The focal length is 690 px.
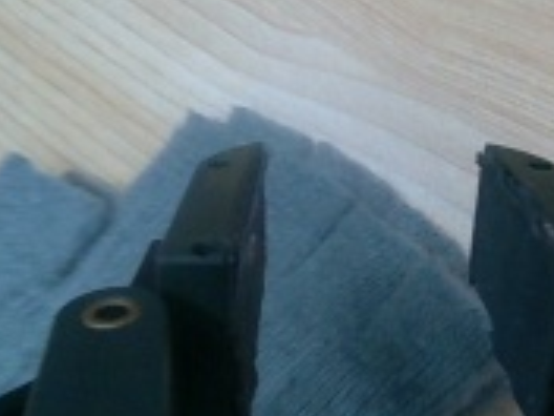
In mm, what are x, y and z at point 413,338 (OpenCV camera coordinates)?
(24, 23, 122)

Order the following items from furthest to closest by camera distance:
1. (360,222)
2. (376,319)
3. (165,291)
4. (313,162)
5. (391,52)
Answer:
(391,52) → (313,162) → (360,222) → (376,319) → (165,291)

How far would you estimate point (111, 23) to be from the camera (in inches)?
8.32

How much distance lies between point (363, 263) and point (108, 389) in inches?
3.41

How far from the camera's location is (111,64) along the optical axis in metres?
0.204

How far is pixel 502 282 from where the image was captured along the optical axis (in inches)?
3.52

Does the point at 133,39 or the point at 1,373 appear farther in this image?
the point at 133,39

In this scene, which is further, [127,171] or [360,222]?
[127,171]

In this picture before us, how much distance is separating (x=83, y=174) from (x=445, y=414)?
0.117 m

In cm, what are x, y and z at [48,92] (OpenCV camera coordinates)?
(-6.7, -3.4, 20.2)

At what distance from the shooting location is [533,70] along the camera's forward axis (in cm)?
17.8

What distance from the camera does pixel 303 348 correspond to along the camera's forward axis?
129 millimetres

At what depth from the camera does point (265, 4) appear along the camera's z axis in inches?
8.03

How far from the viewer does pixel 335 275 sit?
139 millimetres

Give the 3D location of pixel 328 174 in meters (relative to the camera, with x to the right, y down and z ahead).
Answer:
(0.013, -0.008, 0.164)

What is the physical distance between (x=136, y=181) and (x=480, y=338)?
3.76 inches

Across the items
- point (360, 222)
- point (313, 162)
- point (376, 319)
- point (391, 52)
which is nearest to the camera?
point (376, 319)

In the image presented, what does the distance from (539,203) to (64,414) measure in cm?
5.7

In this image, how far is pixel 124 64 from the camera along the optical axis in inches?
7.98

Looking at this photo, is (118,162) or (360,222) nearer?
(360,222)

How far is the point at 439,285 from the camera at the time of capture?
0.130 metres

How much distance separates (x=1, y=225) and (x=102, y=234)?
2.6 cm

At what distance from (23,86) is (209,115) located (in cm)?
6.0
